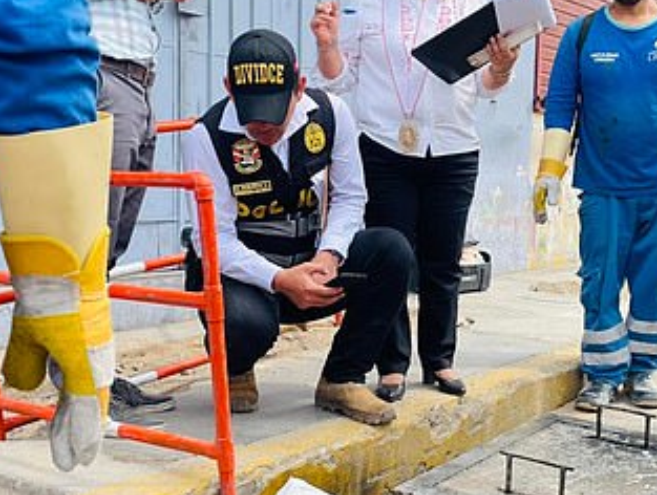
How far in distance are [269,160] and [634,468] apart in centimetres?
180

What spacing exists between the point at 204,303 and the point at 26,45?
5.25 ft

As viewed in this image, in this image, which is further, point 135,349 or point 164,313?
point 164,313

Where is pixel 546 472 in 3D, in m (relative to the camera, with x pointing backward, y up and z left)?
(-3.72, -0.85, -0.82)

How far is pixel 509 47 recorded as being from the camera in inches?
151

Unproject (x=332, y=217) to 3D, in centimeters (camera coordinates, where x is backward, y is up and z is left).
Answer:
(-356, 10, -2)

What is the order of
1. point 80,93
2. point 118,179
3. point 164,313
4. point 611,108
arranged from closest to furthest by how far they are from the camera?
point 80,93 < point 118,179 < point 611,108 < point 164,313

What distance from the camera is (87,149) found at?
1398mm

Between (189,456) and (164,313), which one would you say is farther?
(164,313)

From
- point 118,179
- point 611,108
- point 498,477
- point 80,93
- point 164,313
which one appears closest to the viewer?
point 80,93

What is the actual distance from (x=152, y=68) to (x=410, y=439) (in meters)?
1.63

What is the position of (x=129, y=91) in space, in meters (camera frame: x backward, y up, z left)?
(-3.45, 0.52, 0.66)

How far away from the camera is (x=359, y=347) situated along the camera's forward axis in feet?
11.9

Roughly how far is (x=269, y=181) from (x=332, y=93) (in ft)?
1.98

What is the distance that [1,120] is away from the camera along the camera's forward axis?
133 centimetres

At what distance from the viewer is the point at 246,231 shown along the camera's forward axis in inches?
142

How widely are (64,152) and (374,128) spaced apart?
2.68 metres

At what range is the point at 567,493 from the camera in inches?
137

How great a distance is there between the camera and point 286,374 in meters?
4.39

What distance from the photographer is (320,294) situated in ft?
11.0

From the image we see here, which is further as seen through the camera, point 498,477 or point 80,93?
point 498,477

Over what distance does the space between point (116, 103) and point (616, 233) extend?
2.26 meters

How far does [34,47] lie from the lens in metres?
1.32
